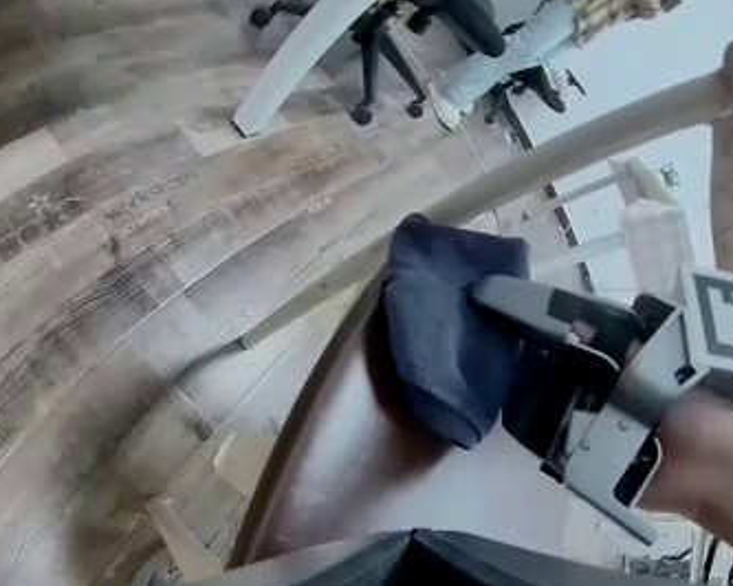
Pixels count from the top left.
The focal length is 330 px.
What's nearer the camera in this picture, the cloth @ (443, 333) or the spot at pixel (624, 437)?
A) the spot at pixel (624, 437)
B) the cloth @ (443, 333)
A
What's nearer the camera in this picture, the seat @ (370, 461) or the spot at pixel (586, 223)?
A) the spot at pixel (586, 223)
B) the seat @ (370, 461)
B
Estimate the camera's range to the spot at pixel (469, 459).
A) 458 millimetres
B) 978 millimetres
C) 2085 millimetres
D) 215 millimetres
D
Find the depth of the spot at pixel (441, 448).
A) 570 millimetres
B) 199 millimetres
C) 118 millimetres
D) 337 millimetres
B
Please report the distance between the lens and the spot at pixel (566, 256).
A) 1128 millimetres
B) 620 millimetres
A
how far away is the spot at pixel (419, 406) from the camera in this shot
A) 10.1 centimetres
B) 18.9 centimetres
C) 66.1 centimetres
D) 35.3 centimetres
B
